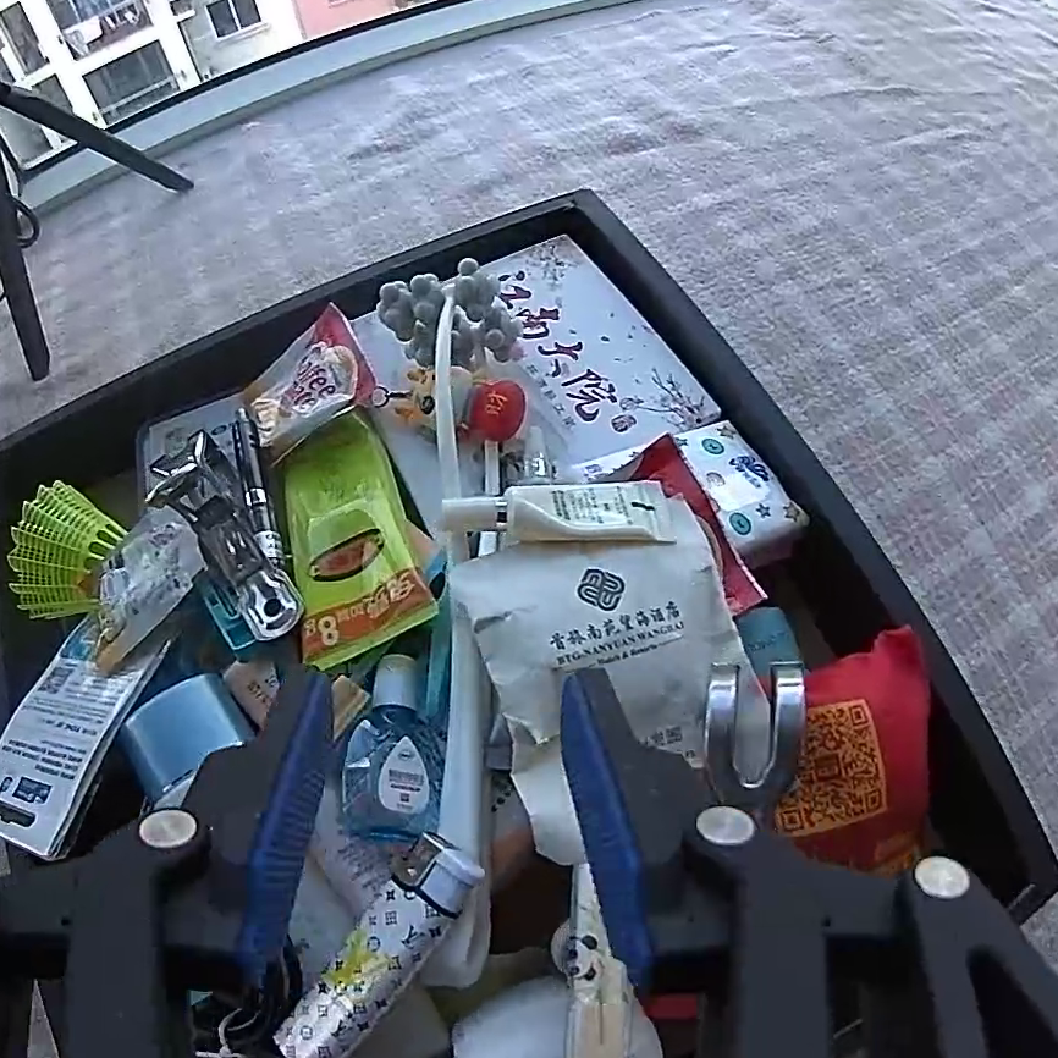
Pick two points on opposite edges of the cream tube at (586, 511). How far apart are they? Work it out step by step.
Real size ~ 6.6 cm
Edges: (442, 511), (665, 511)
Size in pixels = 665 - 442 = 223 px
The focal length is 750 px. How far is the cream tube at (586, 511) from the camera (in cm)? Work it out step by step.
Depth = focal length * real size / size in pixels = 750 * 6.6 / 223 = 22.2 cm
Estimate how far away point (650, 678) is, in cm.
18.8
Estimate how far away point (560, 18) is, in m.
0.523
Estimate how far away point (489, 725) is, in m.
0.203
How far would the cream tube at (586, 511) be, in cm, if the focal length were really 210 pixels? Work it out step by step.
Depth = focal length * real size / size in pixels = 210 * 6.6 / 223 = 6.2 cm
